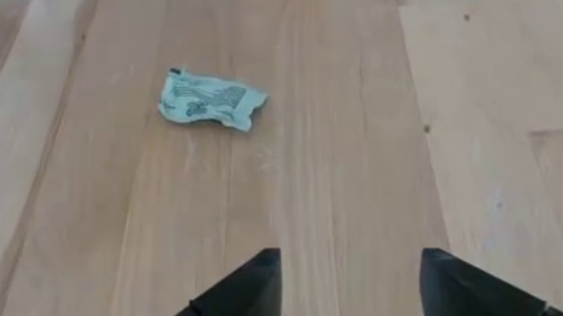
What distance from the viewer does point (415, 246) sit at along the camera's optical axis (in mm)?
186

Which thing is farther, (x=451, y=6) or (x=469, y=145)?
(x=451, y=6)

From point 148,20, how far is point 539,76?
8.82 inches

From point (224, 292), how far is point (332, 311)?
10.7 centimetres

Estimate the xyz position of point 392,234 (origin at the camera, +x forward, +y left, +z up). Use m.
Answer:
(0.190, -0.047, -0.032)

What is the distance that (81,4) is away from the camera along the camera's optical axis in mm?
308

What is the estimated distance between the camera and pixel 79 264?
0.202 m

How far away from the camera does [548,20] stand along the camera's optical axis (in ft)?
0.821

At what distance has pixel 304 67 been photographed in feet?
0.826

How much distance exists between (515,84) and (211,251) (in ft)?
0.552

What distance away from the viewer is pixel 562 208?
187 millimetres

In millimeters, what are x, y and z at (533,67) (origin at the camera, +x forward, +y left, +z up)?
(232, -129, 46)

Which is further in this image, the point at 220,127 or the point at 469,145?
the point at 220,127

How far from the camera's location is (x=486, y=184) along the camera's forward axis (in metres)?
0.198

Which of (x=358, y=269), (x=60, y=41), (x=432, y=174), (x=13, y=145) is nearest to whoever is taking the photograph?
(x=358, y=269)

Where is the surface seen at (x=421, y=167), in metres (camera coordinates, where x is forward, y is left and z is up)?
(0.207, -0.064, -0.004)

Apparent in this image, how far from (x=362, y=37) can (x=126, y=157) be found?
0.142m

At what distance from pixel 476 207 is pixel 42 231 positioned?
19.4 centimetres

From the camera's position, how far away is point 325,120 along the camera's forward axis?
0.229 metres

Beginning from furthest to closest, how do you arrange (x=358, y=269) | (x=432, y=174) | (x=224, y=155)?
(x=224, y=155) > (x=432, y=174) > (x=358, y=269)

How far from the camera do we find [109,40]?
0.285m

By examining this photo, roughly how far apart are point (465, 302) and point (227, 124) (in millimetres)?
168

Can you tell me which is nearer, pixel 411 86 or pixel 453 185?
pixel 453 185
